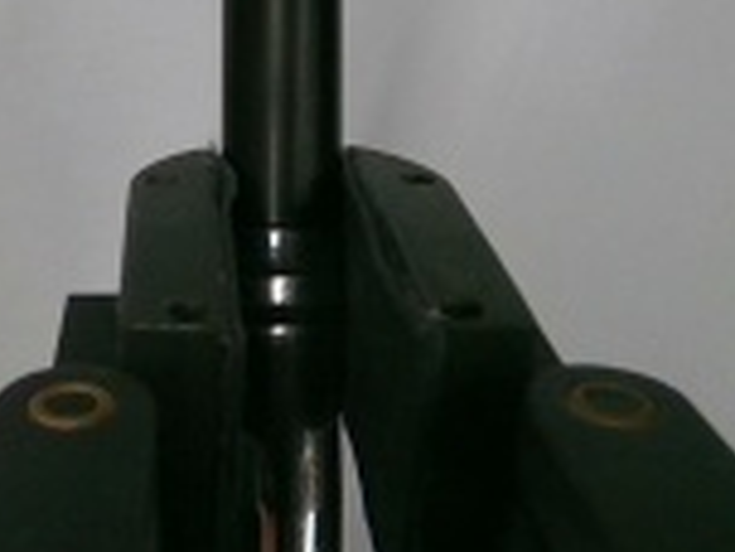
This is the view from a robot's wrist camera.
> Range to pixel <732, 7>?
approximately 19.3 cm
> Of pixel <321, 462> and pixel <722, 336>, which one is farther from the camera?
pixel <722, 336>
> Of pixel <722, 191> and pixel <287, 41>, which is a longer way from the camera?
pixel <722, 191>
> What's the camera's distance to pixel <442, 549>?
approximately 7.8 cm
